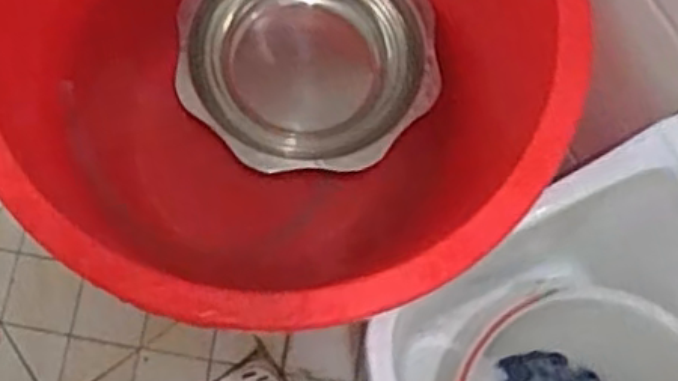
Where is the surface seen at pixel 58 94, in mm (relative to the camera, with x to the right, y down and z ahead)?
(-375, -128, 1130)

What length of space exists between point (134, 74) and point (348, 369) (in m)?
0.524

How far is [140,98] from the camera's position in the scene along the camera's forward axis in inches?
47.51

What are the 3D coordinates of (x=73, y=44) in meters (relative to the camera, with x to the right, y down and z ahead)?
(-0.360, -0.197, 1.142)

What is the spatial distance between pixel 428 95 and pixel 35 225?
0.561 meters

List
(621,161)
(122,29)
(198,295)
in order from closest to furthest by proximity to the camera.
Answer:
(198,295) < (621,161) < (122,29)

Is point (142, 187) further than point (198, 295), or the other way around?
point (142, 187)

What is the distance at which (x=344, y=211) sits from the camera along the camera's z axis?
1.317 metres

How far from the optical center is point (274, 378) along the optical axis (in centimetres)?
130.0

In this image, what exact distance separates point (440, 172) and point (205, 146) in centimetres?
34.5

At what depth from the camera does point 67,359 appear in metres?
1.259

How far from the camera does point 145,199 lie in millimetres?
1202

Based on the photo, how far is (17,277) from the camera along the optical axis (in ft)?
4.229

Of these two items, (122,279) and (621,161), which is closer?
(122,279)

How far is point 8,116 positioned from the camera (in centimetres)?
108.4

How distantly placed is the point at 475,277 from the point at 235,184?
0.377m

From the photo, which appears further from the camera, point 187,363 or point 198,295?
point 187,363

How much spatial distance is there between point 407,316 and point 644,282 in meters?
0.270

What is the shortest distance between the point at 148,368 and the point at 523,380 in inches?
20.90

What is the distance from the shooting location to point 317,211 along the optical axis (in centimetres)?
131.5

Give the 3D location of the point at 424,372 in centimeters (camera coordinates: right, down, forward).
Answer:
(10.1, 22.3, 112.9)

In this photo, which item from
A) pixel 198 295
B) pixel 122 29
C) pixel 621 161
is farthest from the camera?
pixel 122 29

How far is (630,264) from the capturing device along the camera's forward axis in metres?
1.041
